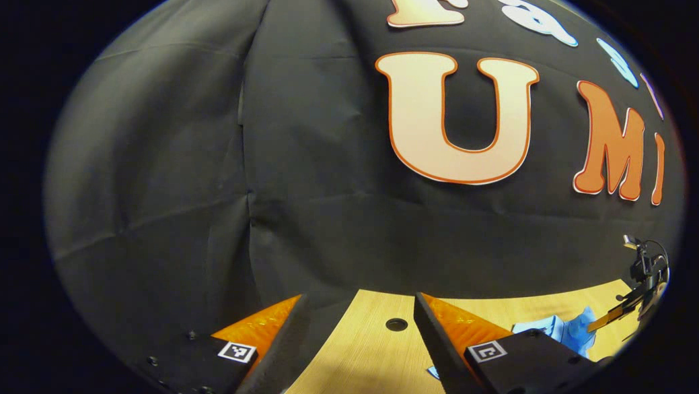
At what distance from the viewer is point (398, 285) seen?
559 millimetres

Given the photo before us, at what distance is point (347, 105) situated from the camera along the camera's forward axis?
1.536 ft

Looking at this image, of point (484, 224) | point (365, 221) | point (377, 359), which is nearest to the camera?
point (377, 359)

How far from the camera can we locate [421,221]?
1.574 ft

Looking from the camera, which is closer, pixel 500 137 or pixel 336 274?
pixel 500 137

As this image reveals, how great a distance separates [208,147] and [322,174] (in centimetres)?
26.3

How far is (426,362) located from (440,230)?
13.75 inches

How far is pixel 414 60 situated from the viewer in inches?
14.18

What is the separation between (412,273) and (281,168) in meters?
0.446

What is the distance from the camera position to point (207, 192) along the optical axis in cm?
36.7

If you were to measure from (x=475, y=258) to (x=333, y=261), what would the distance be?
1.205ft

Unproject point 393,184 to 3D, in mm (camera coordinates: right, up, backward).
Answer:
(101, 32, -482)

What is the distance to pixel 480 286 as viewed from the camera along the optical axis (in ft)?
1.546

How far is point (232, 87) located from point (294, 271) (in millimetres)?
536

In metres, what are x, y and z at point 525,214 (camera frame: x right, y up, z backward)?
(0.398, -0.041, -0.367)

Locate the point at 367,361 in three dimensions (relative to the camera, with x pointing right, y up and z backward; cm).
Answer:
(3.0, -38.8, -32.3)

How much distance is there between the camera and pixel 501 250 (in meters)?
0.417

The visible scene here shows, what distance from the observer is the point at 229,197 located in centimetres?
41.4

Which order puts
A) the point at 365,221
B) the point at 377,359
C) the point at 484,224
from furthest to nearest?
the point at 365,221 > the point at 484,224 > the point at 377,359

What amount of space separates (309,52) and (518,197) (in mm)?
635

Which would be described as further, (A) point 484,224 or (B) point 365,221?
(B) point 365,221

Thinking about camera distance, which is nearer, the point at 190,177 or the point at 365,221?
the point at 190,177

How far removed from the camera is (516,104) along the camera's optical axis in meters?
0.299
